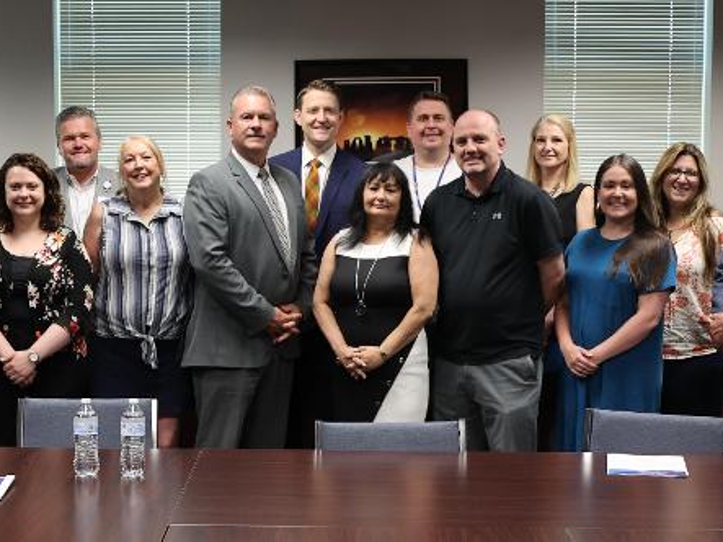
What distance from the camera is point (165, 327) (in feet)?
15.8

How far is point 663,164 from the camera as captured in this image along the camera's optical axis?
17.0 ft

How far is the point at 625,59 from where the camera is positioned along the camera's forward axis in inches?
306

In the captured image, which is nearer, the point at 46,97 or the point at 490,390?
the point at 490,390

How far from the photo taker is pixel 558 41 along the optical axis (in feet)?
25.2

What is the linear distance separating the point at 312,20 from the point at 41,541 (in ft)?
17.6

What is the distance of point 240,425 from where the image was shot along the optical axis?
15.7 ft

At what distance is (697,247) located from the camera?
508 centimetres

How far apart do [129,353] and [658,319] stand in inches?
84.0

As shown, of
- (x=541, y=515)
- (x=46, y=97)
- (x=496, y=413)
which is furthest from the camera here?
(x=46, y=97)

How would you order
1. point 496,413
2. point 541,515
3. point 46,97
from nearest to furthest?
point 541,515 → point 496,413 → point 46,97

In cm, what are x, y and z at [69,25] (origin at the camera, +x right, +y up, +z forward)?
(-192, 161, 767)

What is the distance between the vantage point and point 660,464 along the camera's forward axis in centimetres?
340

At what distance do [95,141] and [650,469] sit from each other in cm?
302

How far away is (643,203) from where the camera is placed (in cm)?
467

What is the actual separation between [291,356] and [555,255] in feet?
3.82

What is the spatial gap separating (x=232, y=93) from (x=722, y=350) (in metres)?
3.85

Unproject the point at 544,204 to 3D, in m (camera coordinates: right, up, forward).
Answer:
(0.71, 0.26, 4.61)

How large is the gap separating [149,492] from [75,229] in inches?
95.4

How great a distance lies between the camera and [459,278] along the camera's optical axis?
4654mm

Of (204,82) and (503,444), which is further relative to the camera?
(204,82)

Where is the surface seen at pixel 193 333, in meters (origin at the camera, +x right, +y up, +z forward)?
(-0.69, -0.26, 4.79)

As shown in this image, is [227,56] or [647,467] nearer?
[647,467]
